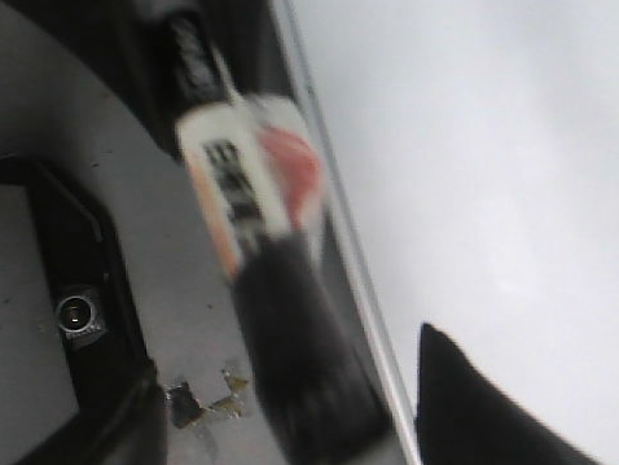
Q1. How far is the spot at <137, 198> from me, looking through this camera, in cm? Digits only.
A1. 109.6

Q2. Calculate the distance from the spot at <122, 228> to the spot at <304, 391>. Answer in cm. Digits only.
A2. 102.7

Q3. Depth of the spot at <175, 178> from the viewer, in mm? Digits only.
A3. 1112

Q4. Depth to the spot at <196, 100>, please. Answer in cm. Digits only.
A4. 13.3

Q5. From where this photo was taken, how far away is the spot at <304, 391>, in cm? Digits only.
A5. 10.8

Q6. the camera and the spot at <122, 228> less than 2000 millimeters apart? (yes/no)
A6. Yes.

